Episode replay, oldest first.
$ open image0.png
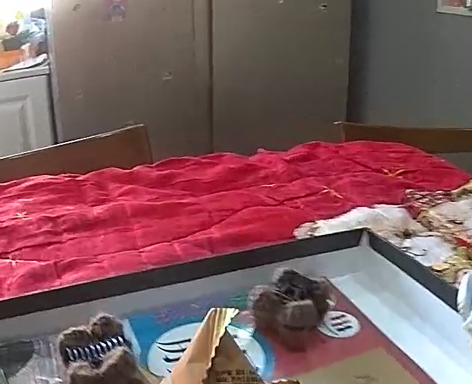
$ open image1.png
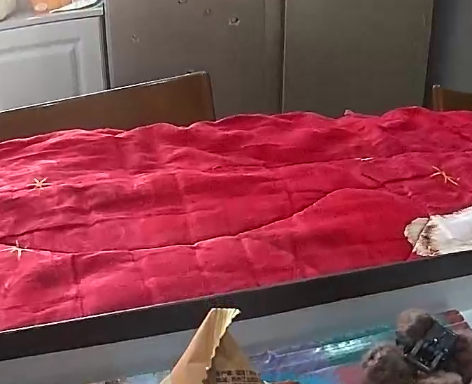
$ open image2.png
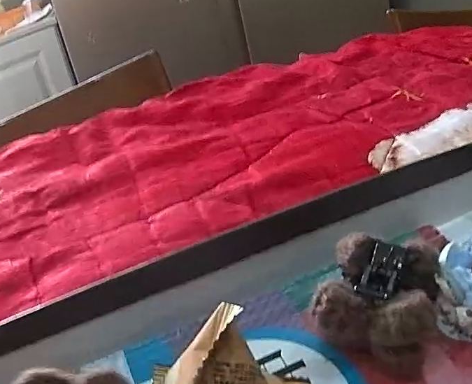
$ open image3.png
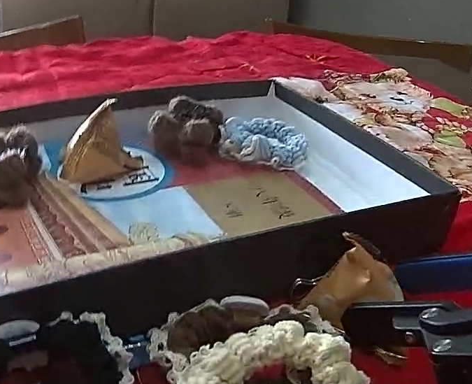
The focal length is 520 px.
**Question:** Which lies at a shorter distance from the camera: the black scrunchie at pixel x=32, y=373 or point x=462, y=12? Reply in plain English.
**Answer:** The black scrunchie at pixel x=32, y=373, by the look of it.

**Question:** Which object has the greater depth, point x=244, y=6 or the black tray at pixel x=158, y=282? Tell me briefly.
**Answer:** Probably point x=244, y=6.

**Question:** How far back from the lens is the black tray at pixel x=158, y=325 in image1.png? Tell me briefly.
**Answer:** 218mm from the camera.

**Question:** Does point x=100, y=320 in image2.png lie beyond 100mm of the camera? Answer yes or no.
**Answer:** Yes.

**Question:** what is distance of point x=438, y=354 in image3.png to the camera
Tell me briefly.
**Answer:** About 158mm.

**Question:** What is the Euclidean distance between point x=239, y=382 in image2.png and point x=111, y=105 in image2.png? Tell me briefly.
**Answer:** 554mm or so.

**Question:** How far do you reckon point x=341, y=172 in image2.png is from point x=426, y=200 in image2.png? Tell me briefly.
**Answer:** Roughly 85mm in a straight line.

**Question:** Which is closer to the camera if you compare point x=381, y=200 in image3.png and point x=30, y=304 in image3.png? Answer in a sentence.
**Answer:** Point x=30, y=304 in image3.png is in front.

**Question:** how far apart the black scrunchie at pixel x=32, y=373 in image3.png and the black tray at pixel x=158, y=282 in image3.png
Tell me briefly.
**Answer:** Just about 64mm.

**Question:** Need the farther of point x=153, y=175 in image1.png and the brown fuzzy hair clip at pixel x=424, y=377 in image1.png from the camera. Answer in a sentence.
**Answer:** Point x=153, y=175 in image1.png is further away.

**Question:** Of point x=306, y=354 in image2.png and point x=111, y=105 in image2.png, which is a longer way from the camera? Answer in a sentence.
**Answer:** Point x=111, y=105 in image2.png is more distant.

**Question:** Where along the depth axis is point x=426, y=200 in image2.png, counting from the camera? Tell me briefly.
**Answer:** Around 247mm.

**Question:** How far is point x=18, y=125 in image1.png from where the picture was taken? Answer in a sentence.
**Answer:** It's roughly 624mm from the lens.

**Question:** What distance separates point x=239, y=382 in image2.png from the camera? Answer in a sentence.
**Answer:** I'd estimate 143mm.

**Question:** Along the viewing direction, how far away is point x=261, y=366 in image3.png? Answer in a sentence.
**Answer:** It's about 180mm away.

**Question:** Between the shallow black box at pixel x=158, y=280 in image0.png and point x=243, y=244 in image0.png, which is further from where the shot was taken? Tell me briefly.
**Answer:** Point x=243, y=244 in image0.png, by depth.

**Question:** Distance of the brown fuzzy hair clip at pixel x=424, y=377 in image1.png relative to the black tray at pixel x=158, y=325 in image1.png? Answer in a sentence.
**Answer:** It comes to 114mm.

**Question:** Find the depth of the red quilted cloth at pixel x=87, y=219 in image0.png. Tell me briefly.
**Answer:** Approximately 511mm.

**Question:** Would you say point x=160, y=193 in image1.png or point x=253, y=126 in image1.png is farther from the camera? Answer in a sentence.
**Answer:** Point x=253, y=126 in image1.png lies farther out.

